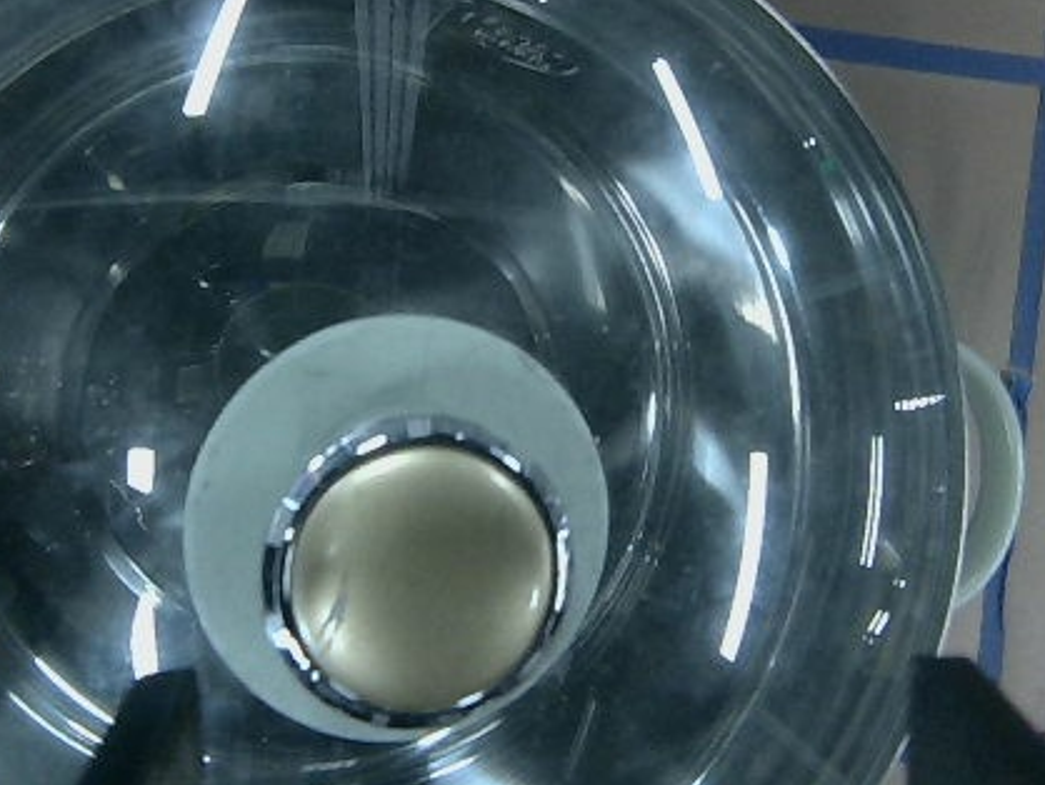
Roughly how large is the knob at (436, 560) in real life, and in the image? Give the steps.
Actual size ~ 3.8 cm
Endpoints: (321, 676), (518, 480)
Size in pixels = sqrt((518 - 321)**2 + (676 - 480)**2) = 278 px
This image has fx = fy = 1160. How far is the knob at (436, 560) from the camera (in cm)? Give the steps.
Distance = focal length * actual size / size in pixels = 1160 * 3.8 / 278 = 15.9 cm
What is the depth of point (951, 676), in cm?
13.7
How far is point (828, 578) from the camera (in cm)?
24.9
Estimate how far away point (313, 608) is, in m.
0.159
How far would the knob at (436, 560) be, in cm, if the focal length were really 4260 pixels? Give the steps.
Distance = focal length * actual size / size in pixels = 4260 * 3.8 / 278 = 58.2 cm
